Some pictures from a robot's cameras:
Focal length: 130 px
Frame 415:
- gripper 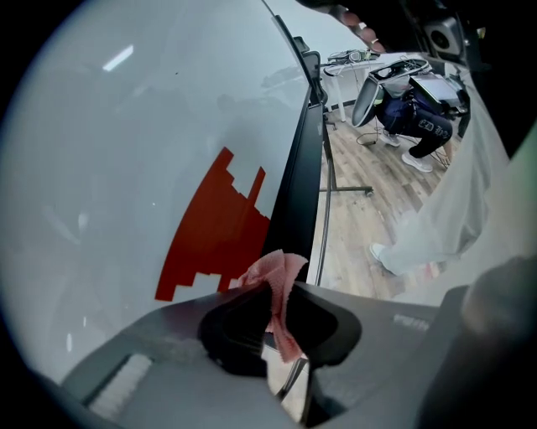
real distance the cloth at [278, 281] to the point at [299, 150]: 204mm
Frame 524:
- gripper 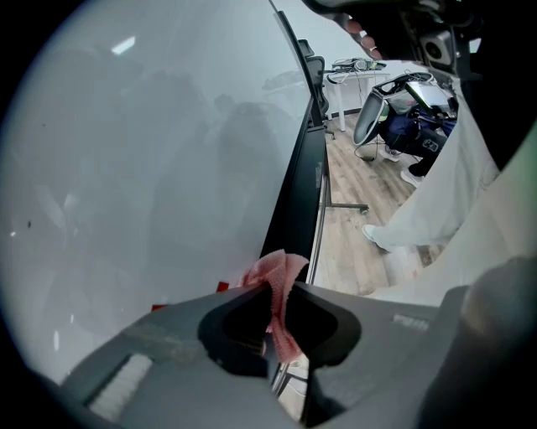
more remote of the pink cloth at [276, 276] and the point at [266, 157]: the point at [266, 157]
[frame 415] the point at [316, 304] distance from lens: 61mm
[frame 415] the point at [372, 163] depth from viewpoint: 1040mm
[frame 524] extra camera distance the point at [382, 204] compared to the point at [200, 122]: 837mm
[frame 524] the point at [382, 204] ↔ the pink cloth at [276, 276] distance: 1245mm
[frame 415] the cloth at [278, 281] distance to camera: 94mm
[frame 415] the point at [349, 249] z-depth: 811mm
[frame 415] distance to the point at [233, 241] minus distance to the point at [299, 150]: -108mm
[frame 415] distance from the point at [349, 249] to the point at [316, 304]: 924mm
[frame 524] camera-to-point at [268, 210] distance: 142mm
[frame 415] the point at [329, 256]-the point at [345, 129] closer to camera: the point at [329, 256]
